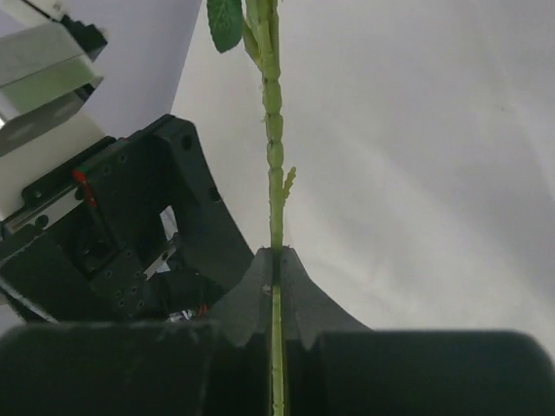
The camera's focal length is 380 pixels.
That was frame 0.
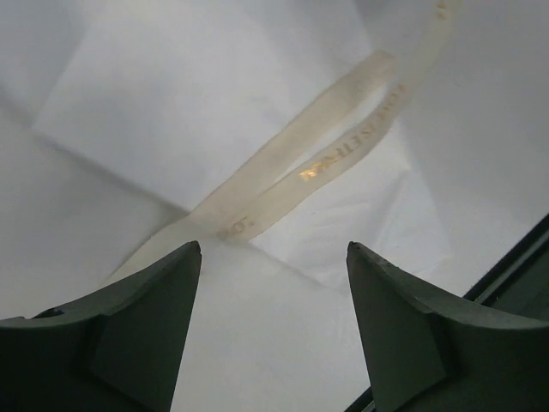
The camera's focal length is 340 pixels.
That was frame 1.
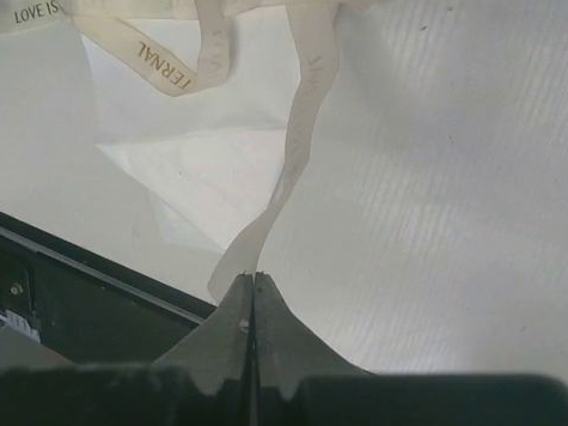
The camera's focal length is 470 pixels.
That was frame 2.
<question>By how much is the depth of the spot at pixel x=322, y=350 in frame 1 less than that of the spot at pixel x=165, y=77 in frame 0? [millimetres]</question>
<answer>350 mm.</answer>
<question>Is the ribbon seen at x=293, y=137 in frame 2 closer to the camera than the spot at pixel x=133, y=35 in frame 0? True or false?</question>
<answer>True.</answer>
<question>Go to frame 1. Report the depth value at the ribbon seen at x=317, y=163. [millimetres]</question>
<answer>~299 mm.</answer>
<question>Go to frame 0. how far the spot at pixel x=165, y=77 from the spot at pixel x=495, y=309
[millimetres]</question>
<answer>~638 mm.</answer>
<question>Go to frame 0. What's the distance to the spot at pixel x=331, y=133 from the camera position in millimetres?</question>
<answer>~394 mm.</answer>
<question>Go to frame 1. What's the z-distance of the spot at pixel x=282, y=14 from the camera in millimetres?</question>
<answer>~263 mm.</answer>
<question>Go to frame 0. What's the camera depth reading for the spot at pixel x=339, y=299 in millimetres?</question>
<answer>~398 mm.</answer>
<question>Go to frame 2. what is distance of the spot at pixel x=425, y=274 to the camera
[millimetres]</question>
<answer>~351 mm.</answer>
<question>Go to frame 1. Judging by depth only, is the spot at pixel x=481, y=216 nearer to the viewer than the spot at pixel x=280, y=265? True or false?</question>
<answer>False.</answer>
